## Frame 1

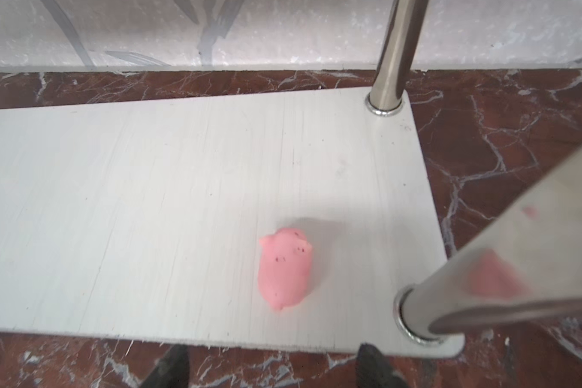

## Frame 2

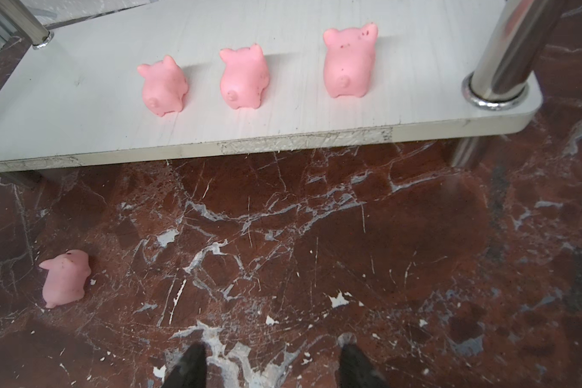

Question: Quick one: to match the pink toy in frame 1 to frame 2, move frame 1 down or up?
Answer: up

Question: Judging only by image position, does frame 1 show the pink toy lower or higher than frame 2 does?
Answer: lower

